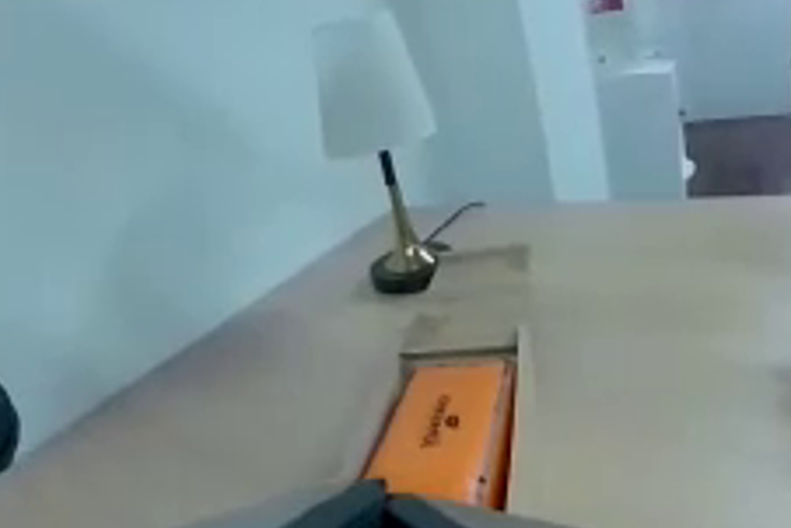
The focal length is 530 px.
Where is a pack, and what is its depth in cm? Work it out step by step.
Pixel: (439, 431)
Opposite edges: (391, 417), (509, 435)
Size in pixels = √((509 − 391)² + (435 − 417)²) = 119 px
Real size ≈ 8.4 cm
Distance from the camera = focal length × real size ÷ size in pixels = 530 × 8.4 ÷ 119 = 37.4 cm
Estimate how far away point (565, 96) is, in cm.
134.6
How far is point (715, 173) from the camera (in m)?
3.10
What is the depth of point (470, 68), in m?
1.25
